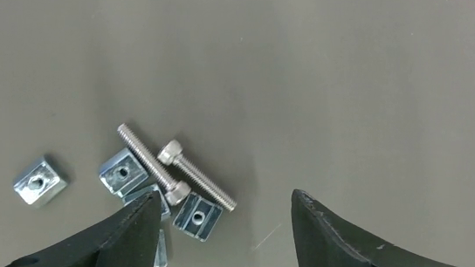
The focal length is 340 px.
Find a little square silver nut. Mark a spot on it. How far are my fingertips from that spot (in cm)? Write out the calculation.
Where the fingertips would meet: at (224, 198), depth ≈ 14.9 cm
Little square silver nut: at (38, 184), depth ≈ 16.8 cm
Forward = object depth - fingertip depth = 16.8 - 14.9 = 1.9 cm
Right of the fingertips ≈ -9.2 cm
Down from the fingertips ≈ -0.4 cm
Straight-line distance = √(forward² + right² + down²) = √(1.9² + (-9.2)² + (-0.4)²) = 9.4 cm
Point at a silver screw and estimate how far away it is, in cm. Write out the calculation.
Position in the image: (176, 189)
Opposite edges: (120, 135), (183, 199)
Size in the image = √((183 - 120)² + (199 - 135)²) = 90 px
Actual size ≈ 4.5 cm
Distance = focal length × actual size / size in the image = 340 × 4.5 / 90 = 17.0 cm
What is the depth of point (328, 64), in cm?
18.5
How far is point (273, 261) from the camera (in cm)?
18.5
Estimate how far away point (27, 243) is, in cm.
17.1
